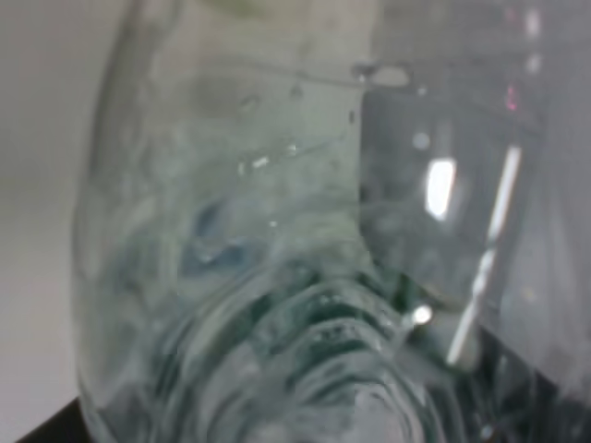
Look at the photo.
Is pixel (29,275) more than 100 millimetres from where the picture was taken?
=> yes
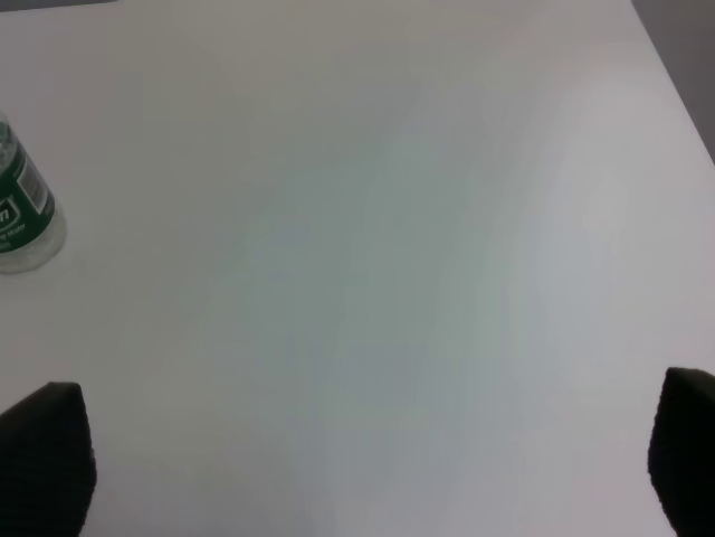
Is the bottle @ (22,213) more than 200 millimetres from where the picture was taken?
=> yes
